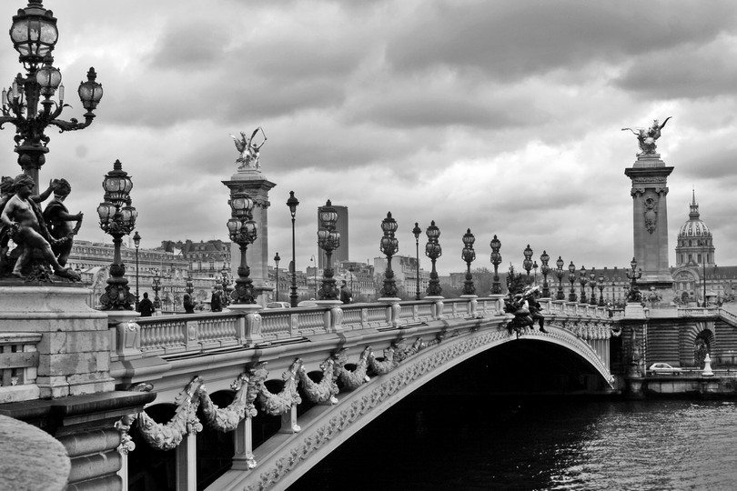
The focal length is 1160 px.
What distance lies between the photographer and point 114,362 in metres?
16.0

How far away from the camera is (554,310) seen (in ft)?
204

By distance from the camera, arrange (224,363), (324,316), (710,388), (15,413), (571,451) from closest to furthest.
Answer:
(15,413)
(224,363)
(324,316)
(571,451)
(710,388)

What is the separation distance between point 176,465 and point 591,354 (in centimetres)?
5162

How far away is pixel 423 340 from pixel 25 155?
69.5 feet

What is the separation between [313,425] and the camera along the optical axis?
2541 cm

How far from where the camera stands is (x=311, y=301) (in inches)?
1123

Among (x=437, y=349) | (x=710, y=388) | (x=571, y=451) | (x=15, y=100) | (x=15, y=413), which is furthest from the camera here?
(x=710, y=388)

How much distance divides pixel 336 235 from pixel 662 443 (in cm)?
2738

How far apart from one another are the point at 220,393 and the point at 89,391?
9.88m

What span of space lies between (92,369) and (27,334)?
3.50ft

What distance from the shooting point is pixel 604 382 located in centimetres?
7375

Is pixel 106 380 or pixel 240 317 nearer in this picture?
pixel 106 380

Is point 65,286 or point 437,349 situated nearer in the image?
point 65,286

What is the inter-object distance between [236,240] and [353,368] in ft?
19.4

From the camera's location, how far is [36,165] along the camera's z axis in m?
14.1

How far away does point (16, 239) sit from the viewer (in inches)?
530

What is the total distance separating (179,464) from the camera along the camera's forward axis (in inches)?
746

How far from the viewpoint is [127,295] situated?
1669 centimetres

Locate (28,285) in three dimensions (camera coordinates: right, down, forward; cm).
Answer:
(-389, 45, 1325)

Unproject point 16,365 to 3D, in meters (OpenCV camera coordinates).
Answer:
(-3.91, 1.34, 12.84)

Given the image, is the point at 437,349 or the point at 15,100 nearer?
the point at 15,100

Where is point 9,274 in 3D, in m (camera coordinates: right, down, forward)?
(-4.18, 0.33, 13.46)
